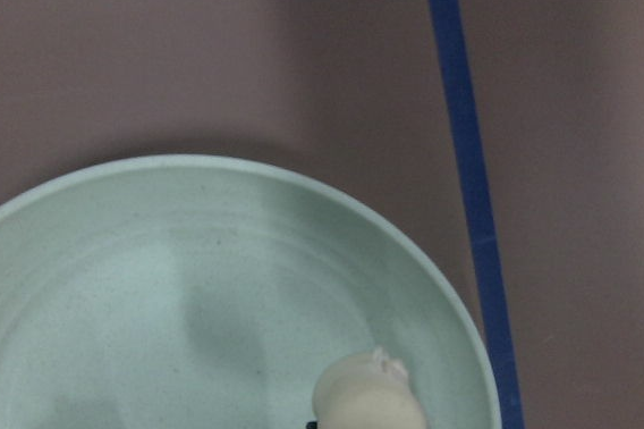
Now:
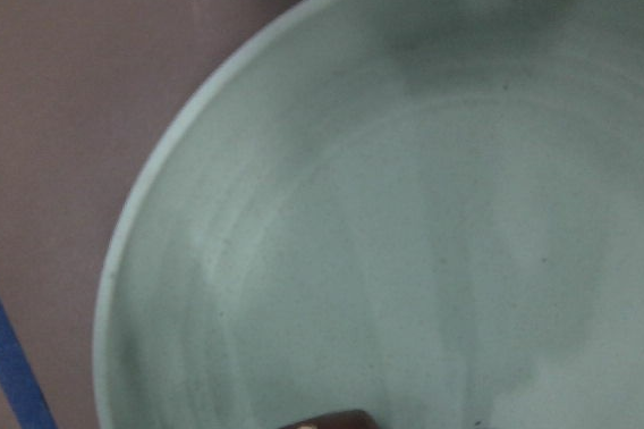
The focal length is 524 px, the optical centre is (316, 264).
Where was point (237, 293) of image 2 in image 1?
[4, 392]
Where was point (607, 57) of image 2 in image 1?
[290, 225]
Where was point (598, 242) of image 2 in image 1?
[301, 360]
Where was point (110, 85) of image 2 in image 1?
out of view
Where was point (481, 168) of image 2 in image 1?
[203, 301]
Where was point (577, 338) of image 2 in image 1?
out of view
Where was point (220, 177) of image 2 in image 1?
out of view
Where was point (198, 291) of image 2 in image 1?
out of view
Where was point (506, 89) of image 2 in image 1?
[218, 243]
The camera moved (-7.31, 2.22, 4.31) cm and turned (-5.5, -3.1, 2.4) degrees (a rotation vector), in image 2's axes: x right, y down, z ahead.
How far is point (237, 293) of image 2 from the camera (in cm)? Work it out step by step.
Same point in image 1: (4, 392)
Lens distortion: small
Corrected for the turn = (4, 392) rotated by (5.5, 3.1, -2.4) degrees = (51, 348)
Disparity in x = 51 − 237 = -186 px
Pixels from centre = 51 − 316 = -265 px
Depth = (focal length × move right − pixels from centre × move ahead) / disparity = (524 × (-7.31) − (-265) × 4.31) / (-186) = (-3830.44 − (-1142.15)) / (-186) = -2688.29 / (-186) = 14.5 cm
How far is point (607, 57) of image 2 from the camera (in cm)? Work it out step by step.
Same point in image 1: (290, 225)
Lens distortion: small
Corrected for the turn = (290, 225) rotated by (5.5, 3.1, -2.4) degrees = (316, 175)
Disparity in x = 316 − 607 = -291 px
Pixels from centre = 316 − 316 = 0 px
Depth = (focal length × move right − pixels from centre × move ahead) / disparity = (524 × (-7.31) − 0 × 4.31) / (-291) = (-3830.44 − 0) / (-291) = -3830.44 / (-291) = 13.2 cm
